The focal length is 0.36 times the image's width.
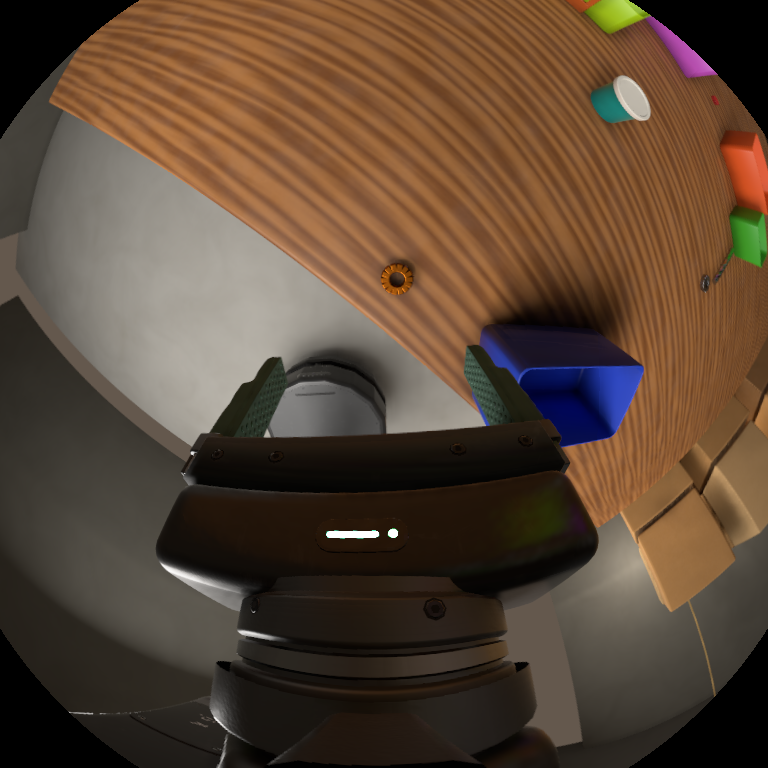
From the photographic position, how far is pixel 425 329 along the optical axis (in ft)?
1.200

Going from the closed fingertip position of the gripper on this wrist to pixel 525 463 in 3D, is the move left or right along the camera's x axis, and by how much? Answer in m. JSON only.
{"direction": "right", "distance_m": 0.044}

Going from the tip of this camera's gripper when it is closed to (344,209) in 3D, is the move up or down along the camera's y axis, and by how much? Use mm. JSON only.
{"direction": "up", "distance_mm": 196}

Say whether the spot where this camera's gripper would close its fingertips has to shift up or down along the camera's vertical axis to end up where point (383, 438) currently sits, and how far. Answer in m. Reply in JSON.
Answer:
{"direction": "down", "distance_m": 0.027}

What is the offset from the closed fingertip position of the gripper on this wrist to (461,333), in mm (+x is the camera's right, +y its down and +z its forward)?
(115, -59, 206)

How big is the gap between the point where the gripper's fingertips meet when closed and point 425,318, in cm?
21.7

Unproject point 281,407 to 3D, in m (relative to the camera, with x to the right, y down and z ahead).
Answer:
(-0.433, 0.099, 1.101)

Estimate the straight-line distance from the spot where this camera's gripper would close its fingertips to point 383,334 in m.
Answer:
1.064

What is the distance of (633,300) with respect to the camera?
32.9 cm

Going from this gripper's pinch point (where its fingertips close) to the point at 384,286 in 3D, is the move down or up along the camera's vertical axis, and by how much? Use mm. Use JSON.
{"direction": "up", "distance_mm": 108}

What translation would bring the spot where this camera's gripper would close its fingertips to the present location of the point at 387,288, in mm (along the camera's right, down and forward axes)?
(10, -105, 160)

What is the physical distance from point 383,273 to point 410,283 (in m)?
0.035

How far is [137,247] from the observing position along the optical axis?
872 mm

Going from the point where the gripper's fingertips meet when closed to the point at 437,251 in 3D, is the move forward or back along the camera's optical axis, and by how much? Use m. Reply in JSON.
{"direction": "forward", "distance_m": 0.146}

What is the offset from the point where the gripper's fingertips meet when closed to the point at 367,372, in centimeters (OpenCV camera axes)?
(-6.9, -4.1, 108.5)

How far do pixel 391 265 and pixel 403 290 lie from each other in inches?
1.38

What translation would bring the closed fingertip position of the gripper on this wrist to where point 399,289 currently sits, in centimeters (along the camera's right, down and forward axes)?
(2.5, -10.5, 16.1)

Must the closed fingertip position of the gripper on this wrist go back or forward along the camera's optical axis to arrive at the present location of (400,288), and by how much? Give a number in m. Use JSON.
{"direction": "forward", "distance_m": 0.160}

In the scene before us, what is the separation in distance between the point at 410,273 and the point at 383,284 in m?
0.036

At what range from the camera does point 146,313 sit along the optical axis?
106.9cm
